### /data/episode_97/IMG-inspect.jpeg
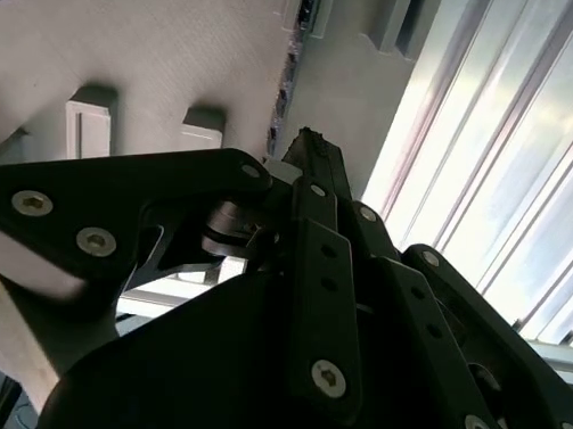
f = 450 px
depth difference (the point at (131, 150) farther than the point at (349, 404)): 141 mm.
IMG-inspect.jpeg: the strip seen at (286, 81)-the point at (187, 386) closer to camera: The point at (187, 386).
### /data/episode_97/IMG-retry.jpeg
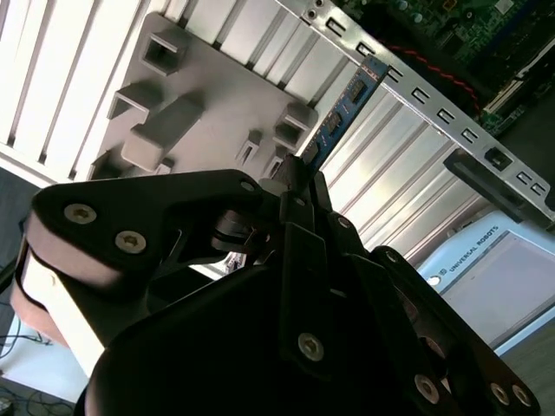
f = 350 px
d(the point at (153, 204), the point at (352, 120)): 91 mm.
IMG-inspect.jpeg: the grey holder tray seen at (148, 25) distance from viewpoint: 174 mm.
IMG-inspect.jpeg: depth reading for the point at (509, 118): 207 mm.
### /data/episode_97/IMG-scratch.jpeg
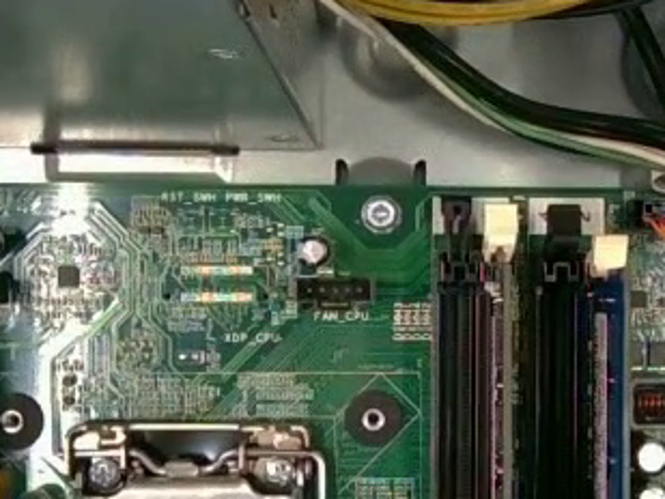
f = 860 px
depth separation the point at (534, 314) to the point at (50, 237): 25 mm.
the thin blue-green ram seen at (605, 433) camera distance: 157 mm.
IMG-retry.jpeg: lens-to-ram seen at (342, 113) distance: 147 mm.
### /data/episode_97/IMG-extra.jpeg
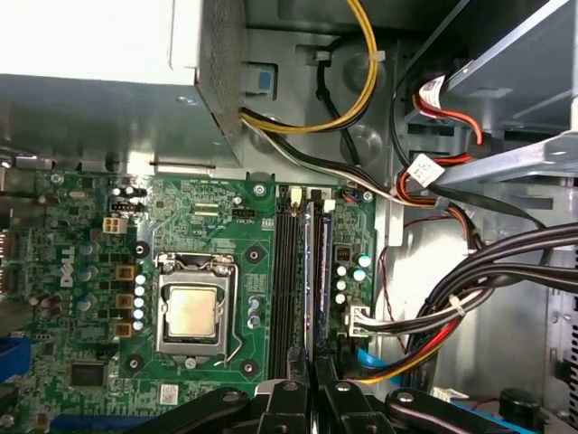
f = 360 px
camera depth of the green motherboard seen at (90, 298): 231 mm.
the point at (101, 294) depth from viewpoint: 233 mm.
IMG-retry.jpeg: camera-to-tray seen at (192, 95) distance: 379 mm.
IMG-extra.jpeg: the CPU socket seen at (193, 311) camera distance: 229 mm.
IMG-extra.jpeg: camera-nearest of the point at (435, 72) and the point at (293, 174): The point at (435, 72).
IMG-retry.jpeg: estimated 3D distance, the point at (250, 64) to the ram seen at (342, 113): 252 mm.
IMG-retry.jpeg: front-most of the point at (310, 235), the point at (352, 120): The point at (310, 235).
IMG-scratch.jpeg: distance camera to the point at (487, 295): 164 mm.
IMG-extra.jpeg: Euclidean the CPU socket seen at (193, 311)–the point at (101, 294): 62 mm.
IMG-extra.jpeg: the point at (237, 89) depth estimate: 203 mm.
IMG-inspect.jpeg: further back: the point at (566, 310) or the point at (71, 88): The point at (566, 310).
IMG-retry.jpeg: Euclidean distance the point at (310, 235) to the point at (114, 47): 363 mm.
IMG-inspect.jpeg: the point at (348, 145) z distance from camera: 208 mm.
